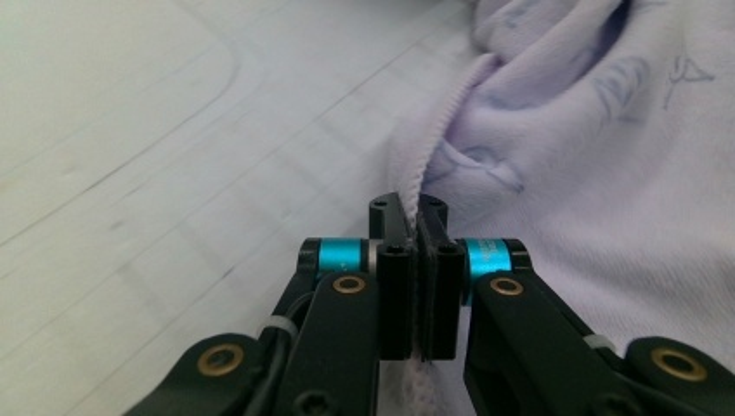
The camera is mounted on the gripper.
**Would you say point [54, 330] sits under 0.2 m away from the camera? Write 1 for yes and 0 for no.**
1

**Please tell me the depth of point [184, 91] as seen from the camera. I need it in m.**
It's 0.142 m away.

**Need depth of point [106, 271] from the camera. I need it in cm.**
About 10.8 cm from the camera.

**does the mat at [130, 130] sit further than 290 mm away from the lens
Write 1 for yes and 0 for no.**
0

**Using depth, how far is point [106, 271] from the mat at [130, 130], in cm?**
5.2 cm

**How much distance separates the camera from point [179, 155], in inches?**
Depth: 5.0 in.

